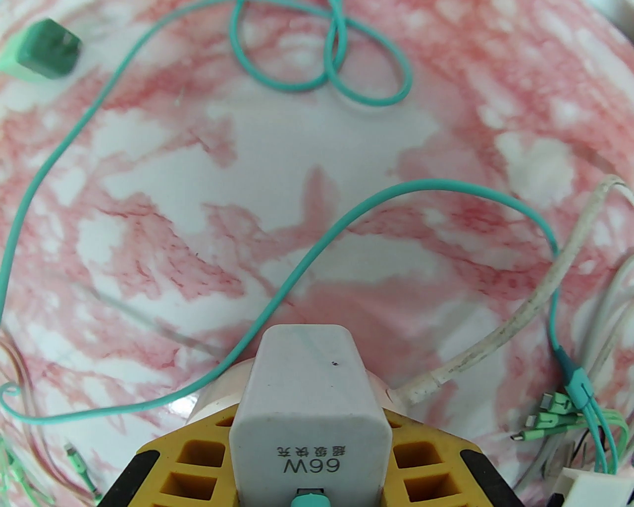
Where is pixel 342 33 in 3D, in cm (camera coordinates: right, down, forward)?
(1.5, -9.6, 12.1)

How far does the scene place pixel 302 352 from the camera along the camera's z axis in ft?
0.259

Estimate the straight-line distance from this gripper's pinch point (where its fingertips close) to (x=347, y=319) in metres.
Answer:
0.050

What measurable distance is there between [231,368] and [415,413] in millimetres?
86

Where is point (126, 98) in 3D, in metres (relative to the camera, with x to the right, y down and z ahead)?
(-0.088, -0.075, 0.130)

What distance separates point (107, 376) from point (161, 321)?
0.169ft

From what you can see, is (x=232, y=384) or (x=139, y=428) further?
(x=139, y=428)

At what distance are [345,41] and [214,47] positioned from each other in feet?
0.194

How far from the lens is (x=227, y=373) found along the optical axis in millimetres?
133

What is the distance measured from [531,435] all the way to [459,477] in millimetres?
125

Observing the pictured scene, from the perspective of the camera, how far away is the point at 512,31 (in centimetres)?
11.8

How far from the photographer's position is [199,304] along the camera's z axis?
0.443 ft

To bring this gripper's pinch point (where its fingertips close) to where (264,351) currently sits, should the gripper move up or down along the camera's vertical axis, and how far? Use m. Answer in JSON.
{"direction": "up", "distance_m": 0.022}

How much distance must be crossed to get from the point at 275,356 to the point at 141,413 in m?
0.117

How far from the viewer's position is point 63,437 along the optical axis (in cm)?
14.7

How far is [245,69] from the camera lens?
0.127 m

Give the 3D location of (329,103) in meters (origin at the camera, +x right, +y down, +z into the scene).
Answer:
(0.009, -0.062, 0.127)

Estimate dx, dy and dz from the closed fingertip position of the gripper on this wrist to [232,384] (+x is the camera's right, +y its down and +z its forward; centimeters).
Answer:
(-2.4, 0.4, 2.8)

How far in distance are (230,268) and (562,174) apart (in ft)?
0.539

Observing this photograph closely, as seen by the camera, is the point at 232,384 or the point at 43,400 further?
the point at 43,400

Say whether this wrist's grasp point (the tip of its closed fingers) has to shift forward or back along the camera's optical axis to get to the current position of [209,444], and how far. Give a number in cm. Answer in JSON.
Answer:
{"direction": "back", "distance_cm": 2.5}

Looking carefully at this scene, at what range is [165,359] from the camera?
0.453ft

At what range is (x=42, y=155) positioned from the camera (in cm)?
13.4

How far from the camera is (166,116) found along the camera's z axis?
0.130 m
